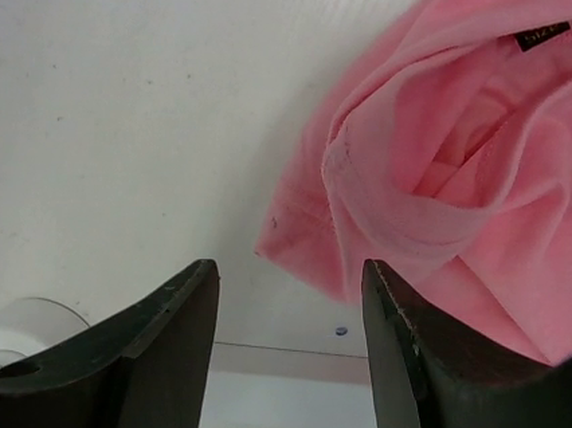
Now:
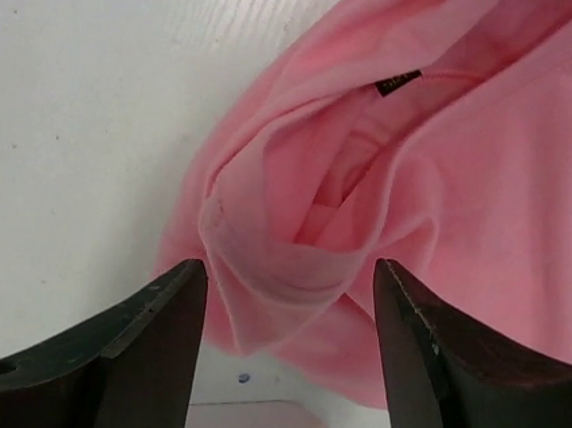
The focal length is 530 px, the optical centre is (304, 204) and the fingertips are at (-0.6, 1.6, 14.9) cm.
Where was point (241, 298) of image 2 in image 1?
[357, 245]
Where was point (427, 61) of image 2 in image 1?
out of view
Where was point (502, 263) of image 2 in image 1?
out of view
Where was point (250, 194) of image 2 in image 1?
[377, 139]
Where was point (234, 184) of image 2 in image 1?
[362, 128]
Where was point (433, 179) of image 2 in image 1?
[568, 145]
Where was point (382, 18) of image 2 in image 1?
out of view
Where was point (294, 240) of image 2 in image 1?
[414, 193]
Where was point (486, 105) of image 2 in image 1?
out of view
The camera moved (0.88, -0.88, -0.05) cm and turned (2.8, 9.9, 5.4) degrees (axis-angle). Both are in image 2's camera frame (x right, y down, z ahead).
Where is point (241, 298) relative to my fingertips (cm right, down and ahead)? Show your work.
Same point in image 1: (357, 245)
Lens distortion: small
With the camera's turn undone = (357, 245) rotated by (-2.8, -9.9, -5.4) degrees = (270, 270)
Shift in x = 270 - 241 = 29 px
Pixels from centre = 270 - 304 = -34 px
Depth = (focal length * move right - pixels from centre * move ahead) / shift = (530 * 0.88 - (-34) * (-0.05)) / 29 = (466.4 - 1.7) / 29 = 464.7 / 29 = 16.0 cm
Right of the camera = (x - centre x) * depth / focal length = (241 - 304) * 16.0 / 530 = -1.9 cm
Down from the camera = (y - centre y) * depth / focal length = (298 - 204) * 16.0 / 530 = 2.8 cm
Offset = (right, down, depth) - fingertips = (-1.9, 2.8, 16.0) - (-0.6, 1.6, 14.9) = (-1.3, 1.2, 1.1) cm
Would closing now pinch that exact spot? maybe
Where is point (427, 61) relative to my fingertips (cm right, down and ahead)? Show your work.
Same point in image 1: out of view, so can't triangulate
Estimated depth ~ 16.4 cm
Right of the camera = (x - centre x) * depth / focal length = (427 - 304) * 16.4 / 530 = 3.8 cm
Down from the camera = (y - centre y) * depth / focal length = (61 - 204) * 16.4 / 530 = -4.4 cm
Offset = (right, down, depth) - fingertips = (3.8, -4.4, 16.4) - (-0.6, 1.6, 14.9) = (4.4, -6.0, 1.5) cm
Would closing now pinch that exact spot? no
